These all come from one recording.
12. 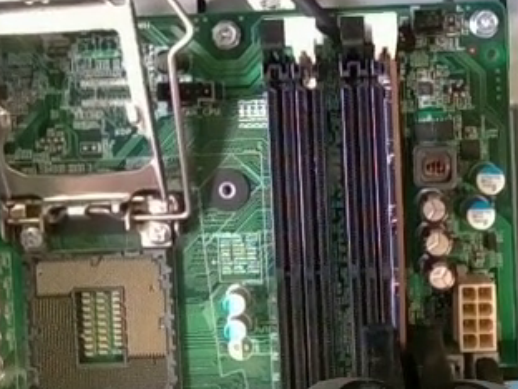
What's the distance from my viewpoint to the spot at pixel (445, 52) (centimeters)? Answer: The spot at pixel (445, 52) is at a depth of 17.6 centimetres.
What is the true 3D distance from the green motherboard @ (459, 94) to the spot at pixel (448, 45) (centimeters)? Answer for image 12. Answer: From the green motherboard @ (459, 94) to the spot at pixel (448, 45) it is 1.4 centimetres.
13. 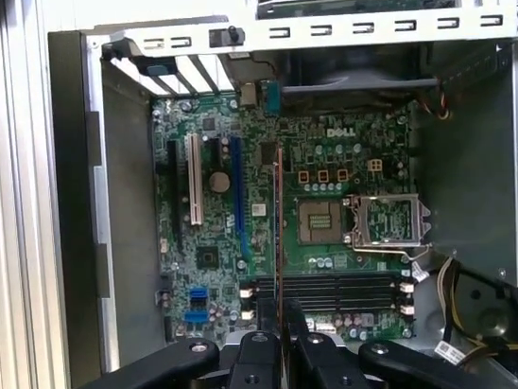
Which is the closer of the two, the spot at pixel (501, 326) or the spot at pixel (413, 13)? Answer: Looking at the spot at pixel (501, 326) and the spot at pixel (413, 13), what sits nearer the lens is the spot at pixel (413, 13).
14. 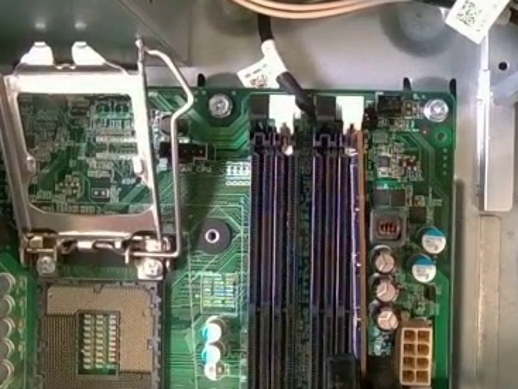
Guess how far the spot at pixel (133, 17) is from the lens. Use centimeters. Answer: The image puts the spot at pixel (133, 17) at a depth of 14.9 centimetres.
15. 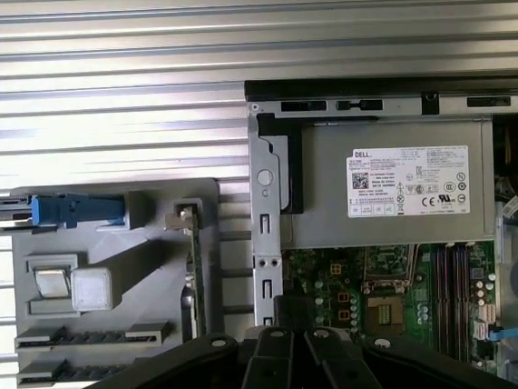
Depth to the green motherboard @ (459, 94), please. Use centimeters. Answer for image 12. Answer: From the lens, the green motherboard @ (459, 94) is about 17.7 centimetres away.
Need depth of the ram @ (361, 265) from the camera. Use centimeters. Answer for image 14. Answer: The camera sees the ram @ (361, 265) at a depth of 17.7 centimetres.
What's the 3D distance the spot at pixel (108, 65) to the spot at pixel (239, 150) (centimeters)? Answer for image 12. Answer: Measured in 3D, the distance from the spot at pixel (108, 65) to the spot at pixel (239, 150) is 4.4 centimetres.
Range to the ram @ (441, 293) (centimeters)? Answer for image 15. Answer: The camera sees the ram @ (441, 293) at a depth of 35.9 centimetres.
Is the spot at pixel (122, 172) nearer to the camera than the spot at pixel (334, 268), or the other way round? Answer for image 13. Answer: Between the spot at pixel (334, 268) and the spot at pixel (122, 172), the one that comes first in depth is the spot at pixel (122, 172).
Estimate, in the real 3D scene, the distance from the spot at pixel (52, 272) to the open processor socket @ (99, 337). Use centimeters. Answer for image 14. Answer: The spot at pixel (52, 272) and the open processor socket @ (99, 337) are 2.7 centimetres apart.
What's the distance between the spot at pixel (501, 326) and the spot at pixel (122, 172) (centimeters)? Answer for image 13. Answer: From the spot at pixel (501, 326) to the spot at pixel (122, 172) it is 38.2 centimetres.
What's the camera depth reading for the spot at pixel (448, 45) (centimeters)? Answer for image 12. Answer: The estimated depth of the spot at pixel (448, 45) from the camera is 17.5 centimetres.
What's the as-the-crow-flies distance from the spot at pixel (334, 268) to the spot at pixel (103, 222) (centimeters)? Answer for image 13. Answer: The actual distance between the spot at pixel (334, 268) and the spot at pixel (103, 222) is close to 22.6 centimetres.
